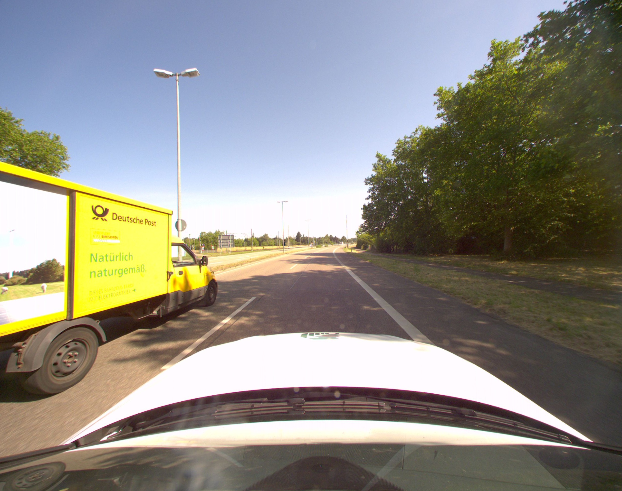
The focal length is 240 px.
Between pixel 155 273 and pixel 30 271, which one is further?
pixel 155 273

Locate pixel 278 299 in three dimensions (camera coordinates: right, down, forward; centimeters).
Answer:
(-89, 151, 676)

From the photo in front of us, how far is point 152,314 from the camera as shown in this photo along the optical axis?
404cm

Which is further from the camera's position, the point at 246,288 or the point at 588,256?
the point at 588,256

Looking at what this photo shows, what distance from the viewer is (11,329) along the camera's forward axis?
2.13m

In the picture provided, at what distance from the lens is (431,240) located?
94.4 feet

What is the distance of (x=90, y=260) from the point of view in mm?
2870

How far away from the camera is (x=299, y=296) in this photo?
6971 mm

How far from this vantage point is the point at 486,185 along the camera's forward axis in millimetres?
14510

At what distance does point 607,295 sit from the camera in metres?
6.99

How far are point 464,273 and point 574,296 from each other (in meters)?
4.88

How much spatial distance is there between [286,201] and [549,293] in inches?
1647

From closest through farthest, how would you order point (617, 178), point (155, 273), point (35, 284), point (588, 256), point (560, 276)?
point (35, 284)
point (155, 273)
point (617, 178)
point (560, 276)
point (588, 256)

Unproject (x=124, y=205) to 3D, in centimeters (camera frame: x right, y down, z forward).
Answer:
(-253, -54, 329)

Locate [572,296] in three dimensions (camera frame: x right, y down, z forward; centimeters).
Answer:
(754, 144, 660)

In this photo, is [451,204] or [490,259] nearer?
[451,204]

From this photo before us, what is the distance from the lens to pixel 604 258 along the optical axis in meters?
17.7

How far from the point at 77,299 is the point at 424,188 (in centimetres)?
2856

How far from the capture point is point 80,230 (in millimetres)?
2765

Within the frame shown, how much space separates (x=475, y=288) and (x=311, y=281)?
5.76 meters

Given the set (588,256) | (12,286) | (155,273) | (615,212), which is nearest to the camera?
(12,286)

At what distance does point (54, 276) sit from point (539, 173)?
15796mm

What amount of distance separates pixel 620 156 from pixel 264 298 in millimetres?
12755
